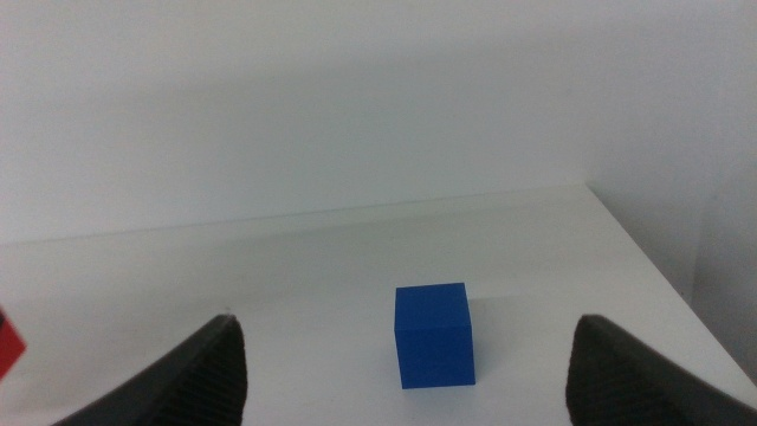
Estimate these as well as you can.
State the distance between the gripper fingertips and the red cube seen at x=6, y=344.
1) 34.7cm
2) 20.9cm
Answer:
1
